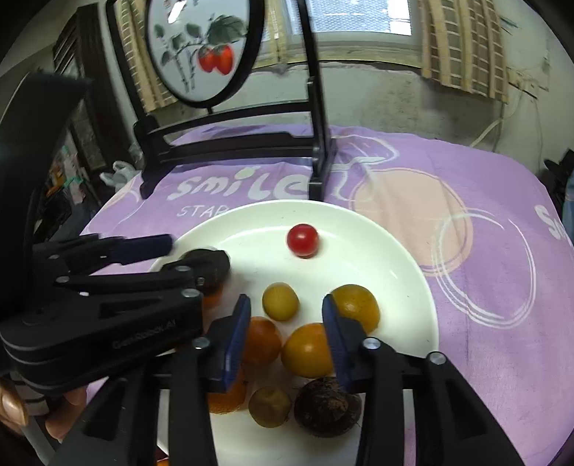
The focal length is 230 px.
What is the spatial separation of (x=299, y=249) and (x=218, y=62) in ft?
0.86

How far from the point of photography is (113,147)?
1070 millimetres

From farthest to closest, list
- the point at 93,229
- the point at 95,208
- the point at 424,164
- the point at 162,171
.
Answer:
the point at 95,208 → the point at 162,171 → the point at 93,229 → the point at 424,164

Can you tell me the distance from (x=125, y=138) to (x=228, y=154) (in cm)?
135.5

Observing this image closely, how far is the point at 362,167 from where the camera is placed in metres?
0.30

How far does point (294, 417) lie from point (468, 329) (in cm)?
15.4

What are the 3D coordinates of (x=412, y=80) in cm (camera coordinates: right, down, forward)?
(46.4, -57.7, 60.9)

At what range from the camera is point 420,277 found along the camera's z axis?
0.490 feet

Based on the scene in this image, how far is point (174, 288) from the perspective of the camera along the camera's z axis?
0.09 m

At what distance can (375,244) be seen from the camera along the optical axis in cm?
19.0

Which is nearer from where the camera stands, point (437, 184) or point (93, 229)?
point (437, 184)

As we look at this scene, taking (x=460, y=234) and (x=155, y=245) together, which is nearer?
(x=155, y=245)

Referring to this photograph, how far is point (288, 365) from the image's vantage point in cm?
12.7

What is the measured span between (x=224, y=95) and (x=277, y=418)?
35.0 centimetres

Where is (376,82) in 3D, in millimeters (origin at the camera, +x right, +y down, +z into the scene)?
(335, -575, 675)

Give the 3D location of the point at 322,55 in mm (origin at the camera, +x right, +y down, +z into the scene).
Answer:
(134, -683, 665)

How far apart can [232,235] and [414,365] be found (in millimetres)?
209

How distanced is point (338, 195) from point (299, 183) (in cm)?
5.9

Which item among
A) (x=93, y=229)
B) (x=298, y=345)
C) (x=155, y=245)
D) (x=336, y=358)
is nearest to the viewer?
(x=336, y=358)

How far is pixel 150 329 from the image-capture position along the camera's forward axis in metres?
0.06

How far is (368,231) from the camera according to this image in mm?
197

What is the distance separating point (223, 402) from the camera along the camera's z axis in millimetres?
106

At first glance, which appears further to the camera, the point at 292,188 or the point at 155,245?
the point at 292,188
